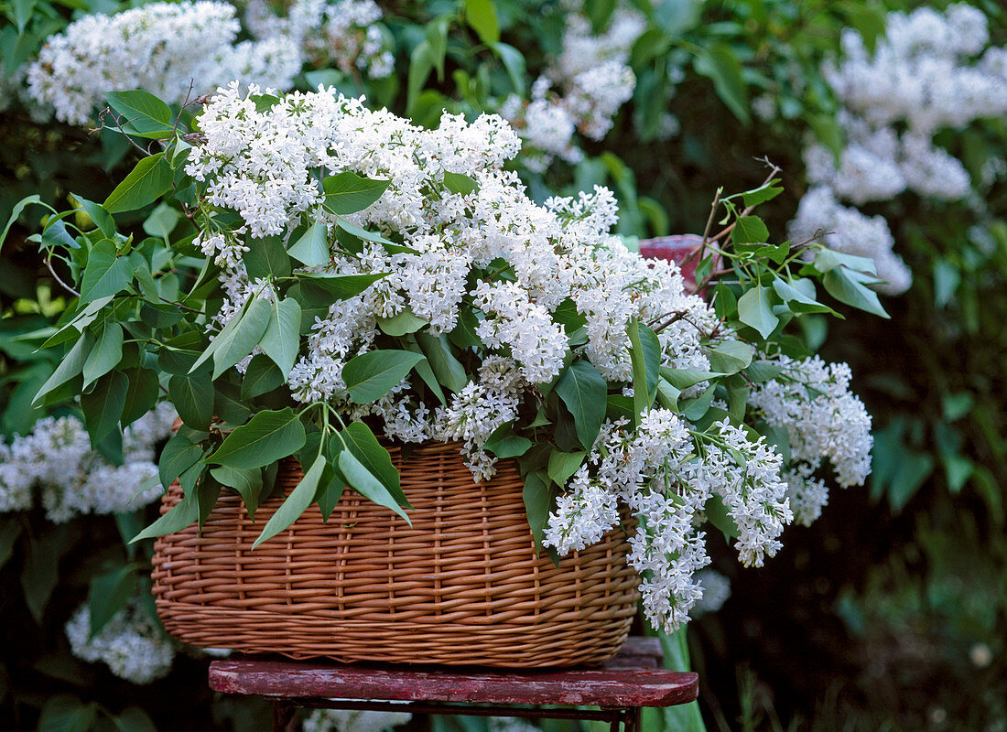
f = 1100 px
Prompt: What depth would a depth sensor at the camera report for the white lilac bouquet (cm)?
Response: 94.6 centimeters.

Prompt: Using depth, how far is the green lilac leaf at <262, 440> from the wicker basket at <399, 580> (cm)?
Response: 17.4 centimeters.

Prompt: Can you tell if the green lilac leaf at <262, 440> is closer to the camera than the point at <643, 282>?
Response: Yes.

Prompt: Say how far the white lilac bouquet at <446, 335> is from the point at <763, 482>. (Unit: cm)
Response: 29.2 centimeters.

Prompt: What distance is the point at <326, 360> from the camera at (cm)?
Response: 88.7 centimeters.

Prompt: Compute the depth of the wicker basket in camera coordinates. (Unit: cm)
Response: 92.8 centimeters.

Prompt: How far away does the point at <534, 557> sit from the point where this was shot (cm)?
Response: 93.1 centimeters.

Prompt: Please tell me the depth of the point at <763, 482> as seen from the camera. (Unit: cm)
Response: 90.2 centimeters.

